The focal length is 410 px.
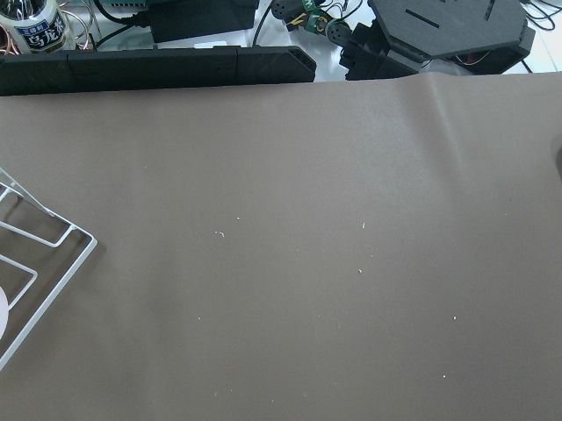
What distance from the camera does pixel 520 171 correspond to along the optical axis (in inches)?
21.34

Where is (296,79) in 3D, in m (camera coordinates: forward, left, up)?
(0.535, -0.019, 0.175)

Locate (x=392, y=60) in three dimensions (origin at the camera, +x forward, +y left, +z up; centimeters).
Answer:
(56.6, -15.3, 21.2)

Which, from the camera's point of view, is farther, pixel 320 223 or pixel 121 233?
pixel 320 223

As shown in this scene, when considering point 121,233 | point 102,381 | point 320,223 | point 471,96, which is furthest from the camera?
point 471,96

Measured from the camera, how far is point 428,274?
47.1cm

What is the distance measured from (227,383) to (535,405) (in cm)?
33.1

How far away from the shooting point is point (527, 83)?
598 millimetres

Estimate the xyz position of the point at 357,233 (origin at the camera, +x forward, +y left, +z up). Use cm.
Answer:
(47.4, -8.9, -2.4)

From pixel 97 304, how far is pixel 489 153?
509 millimetres

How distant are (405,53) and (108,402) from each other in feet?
1.795

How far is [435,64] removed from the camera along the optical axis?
692 millimetres

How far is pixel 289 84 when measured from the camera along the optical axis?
1.740ft

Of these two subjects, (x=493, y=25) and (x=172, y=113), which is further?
(x=493, y=25)

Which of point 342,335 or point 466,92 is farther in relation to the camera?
point 466,92

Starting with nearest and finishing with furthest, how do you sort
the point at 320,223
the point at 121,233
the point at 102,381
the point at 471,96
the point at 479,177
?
1. the point at 102,381
2. the point at 121,233
3. the point at 320,223
4. the point at 479,177
5. the point at 471,96

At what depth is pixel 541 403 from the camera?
44.0 centimetres

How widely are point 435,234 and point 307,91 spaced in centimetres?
24.1

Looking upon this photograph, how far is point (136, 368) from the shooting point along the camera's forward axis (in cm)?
38.9

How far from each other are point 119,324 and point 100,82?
0.277 metres

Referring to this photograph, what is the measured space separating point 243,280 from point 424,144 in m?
0.294

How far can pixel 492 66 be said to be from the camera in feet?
2.241

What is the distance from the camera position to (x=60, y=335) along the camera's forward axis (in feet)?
1.275
